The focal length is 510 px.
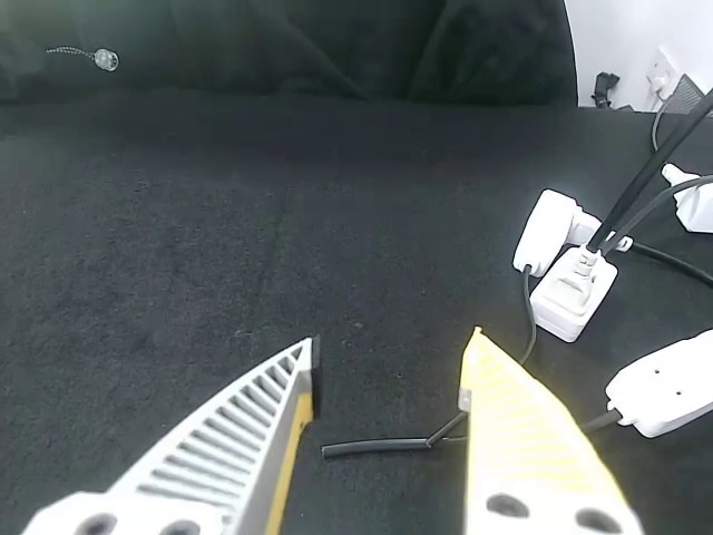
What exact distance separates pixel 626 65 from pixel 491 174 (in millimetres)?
1171

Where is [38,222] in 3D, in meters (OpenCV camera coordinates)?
(-0.188, -0.024, 0.313)

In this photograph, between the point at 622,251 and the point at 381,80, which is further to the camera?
the point at 381,80

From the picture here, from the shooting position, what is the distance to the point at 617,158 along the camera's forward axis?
376 mm

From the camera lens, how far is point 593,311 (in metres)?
0.256

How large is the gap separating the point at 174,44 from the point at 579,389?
0.398 meters

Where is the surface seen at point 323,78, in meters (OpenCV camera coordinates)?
(-0.018, -0.160, 0.445)

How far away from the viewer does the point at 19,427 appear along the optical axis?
0.731ft

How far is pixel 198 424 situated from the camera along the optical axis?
0.095 meters

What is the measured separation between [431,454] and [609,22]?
143.4 cm

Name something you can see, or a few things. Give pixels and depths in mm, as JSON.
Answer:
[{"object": "black counter", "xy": [224, 223], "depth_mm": 317}]

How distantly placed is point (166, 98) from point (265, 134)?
10.0cm

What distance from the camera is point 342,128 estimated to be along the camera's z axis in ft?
1.301

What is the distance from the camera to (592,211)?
0.335 m

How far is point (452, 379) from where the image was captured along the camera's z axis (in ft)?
0.808

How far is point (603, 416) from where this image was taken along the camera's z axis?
0.227 meters

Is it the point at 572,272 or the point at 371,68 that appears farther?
the point at 371,68

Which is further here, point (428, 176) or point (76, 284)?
point (428, 176)
